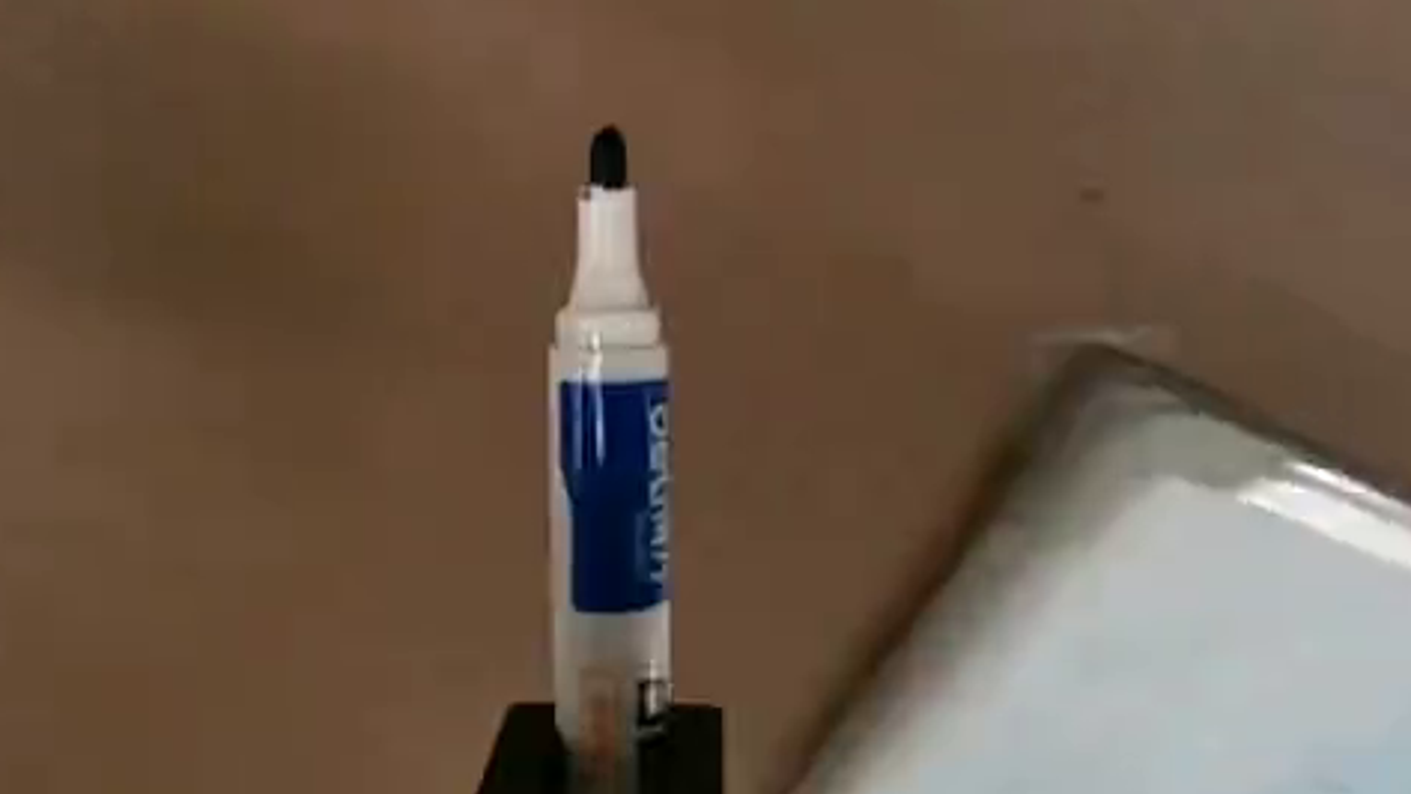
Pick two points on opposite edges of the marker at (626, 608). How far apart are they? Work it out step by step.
Actual size: about 1.4 cm
Edge pixels: (555, 609), (669, 608)
Size in the image = sqrt((669 - 555)^2 + (609 - 608)^2) = 114 px
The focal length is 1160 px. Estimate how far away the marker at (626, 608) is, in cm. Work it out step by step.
Depth = focal length * actual size / size in the image = 1160 * 1.4 / 114 = 14.2 cm
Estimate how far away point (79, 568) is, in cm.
26.7
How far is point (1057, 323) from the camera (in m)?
0.254
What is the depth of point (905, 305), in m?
0.250
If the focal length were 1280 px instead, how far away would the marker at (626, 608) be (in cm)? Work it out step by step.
Depth = focal length * actual size / size in the image = 1280 * 1.4 / 114 = 15.7 cm
